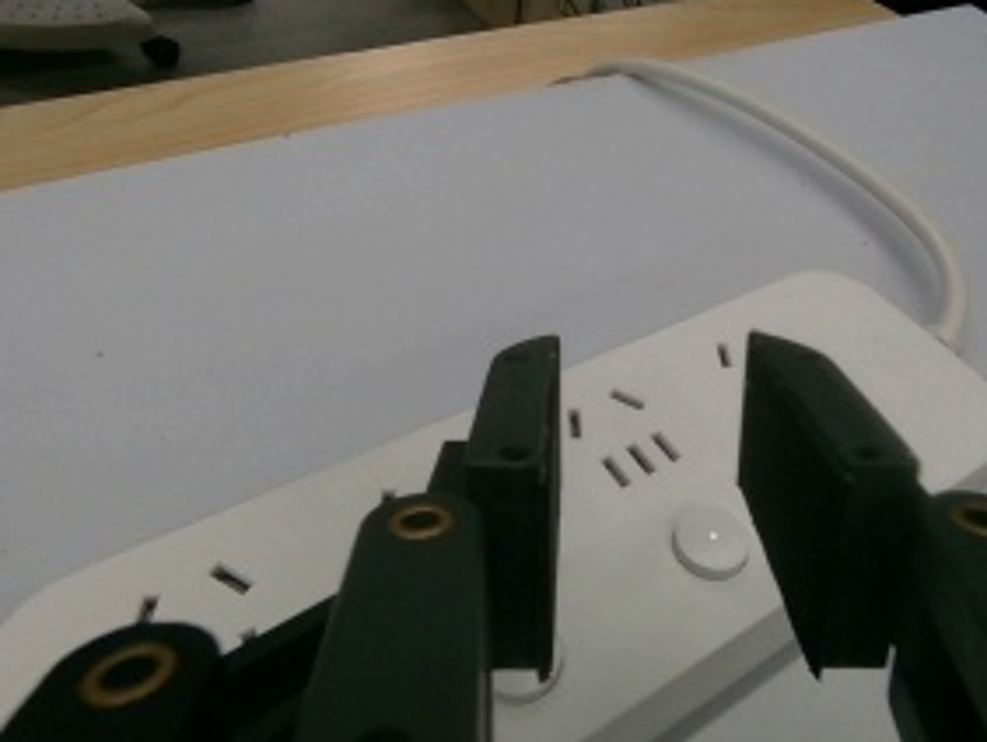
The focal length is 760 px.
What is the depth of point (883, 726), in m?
0.153
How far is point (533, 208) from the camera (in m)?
0.262
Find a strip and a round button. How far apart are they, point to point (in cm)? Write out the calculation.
Strip: pixel (897, 379), depth ~ 17.8 cm
Round button: pixel (708, 544), depth ~ 14.1 cm
Gap across the image ~ 5.9 cm
Depth gap = 17.8 - 14.1 = 3.7 cm
Distance = sqrt(gap across the image**2 + depth gap**2) = sqrt(5.9**2 + 3.7**2) = 7.0 cm
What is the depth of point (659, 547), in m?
0.141
